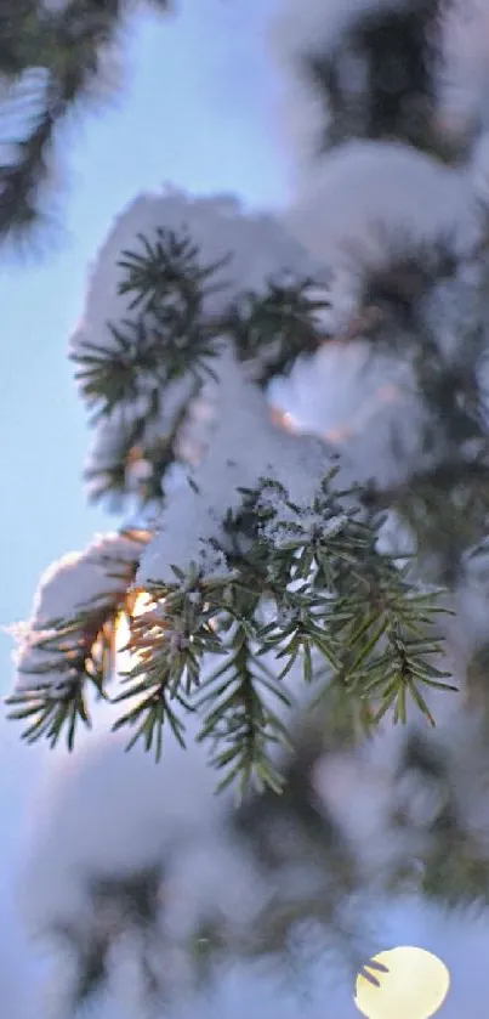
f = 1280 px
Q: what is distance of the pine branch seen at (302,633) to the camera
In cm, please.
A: 48.7
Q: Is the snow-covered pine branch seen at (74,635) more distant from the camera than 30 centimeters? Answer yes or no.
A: Yes.
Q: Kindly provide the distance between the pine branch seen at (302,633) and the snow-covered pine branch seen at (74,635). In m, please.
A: 0.118
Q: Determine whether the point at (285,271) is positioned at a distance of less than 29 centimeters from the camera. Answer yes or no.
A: No.
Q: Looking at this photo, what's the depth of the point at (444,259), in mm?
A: 729
